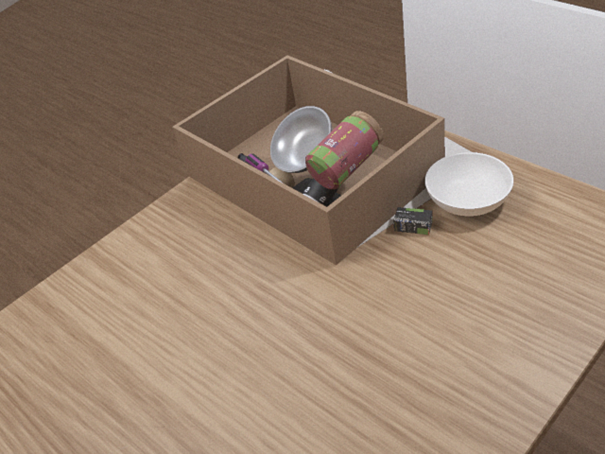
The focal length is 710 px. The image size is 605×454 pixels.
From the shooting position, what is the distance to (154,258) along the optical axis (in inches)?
49.19

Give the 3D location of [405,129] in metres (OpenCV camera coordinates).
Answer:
(0.191, -0.182, 1.304)

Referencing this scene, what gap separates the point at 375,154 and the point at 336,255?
293 mm

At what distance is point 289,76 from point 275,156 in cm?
25.7

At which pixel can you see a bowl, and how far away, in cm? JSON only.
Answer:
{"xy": [469, 183], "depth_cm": 126.0}

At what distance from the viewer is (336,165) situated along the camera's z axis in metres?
1.147

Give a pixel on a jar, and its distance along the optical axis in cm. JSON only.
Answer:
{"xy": [344, 149], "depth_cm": 115.6}

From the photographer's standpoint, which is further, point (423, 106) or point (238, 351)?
point (423, 106)

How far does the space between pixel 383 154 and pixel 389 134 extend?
4.1cm

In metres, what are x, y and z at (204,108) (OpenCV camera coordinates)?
(-0.186, -0.226, 1.354)

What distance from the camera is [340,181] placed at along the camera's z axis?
1.163 meters

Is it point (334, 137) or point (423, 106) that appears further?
point (423, 106)

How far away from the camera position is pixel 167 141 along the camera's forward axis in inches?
112.19

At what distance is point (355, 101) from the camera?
1.365 m

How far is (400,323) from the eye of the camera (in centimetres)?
106.4

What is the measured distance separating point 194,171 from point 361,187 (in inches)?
15.40

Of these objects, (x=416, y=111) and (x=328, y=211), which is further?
(x=416, y=111)

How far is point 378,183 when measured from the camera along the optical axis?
45.57 inches

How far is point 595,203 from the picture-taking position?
3.888ft

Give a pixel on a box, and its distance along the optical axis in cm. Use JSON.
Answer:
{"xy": [413, 220], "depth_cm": 118.1}
